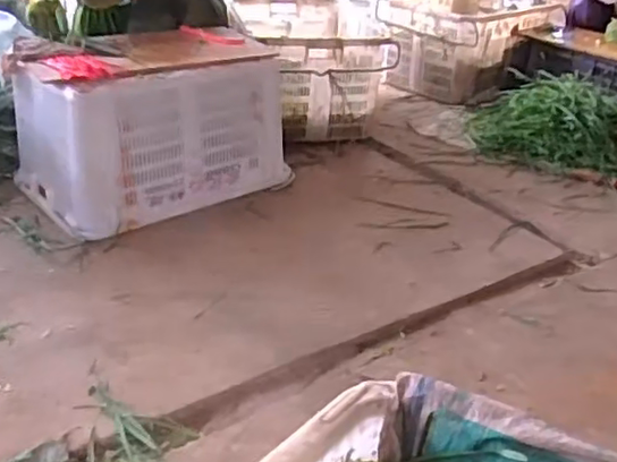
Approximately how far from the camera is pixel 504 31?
2718mm

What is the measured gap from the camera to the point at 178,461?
1101mm

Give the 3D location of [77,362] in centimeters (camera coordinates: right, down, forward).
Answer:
(-41.5, 23.8, 125.6)

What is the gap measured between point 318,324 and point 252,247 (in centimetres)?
35.9

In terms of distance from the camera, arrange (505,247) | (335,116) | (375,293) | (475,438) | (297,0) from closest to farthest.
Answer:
(475,438)
(375,293)
(505,247)
(335,116)
(297,0)

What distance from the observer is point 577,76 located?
2.503 metres

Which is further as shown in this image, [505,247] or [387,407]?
[505,247]

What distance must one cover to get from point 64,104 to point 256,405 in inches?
31.20

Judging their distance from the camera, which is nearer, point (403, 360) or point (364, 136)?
point (403, 360)

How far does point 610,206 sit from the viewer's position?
2035mm

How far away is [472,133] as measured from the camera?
95.70 inches

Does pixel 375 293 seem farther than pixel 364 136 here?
No

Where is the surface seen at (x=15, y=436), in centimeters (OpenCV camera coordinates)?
(-46.3, 32.5, 110.4)

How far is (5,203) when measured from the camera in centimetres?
176.4

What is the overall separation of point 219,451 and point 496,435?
23.17 inches

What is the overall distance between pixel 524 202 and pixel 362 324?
0.869 meters

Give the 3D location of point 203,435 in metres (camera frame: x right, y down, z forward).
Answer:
(-0.175, 0.341, 1.161)

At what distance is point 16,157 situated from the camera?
73.94 inches

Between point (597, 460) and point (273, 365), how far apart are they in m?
0.723

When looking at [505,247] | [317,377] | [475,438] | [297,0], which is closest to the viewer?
[475,438]

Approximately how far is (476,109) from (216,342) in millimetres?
1647

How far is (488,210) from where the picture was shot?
1.917 meters

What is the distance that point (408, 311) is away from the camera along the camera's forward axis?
1.475 metres
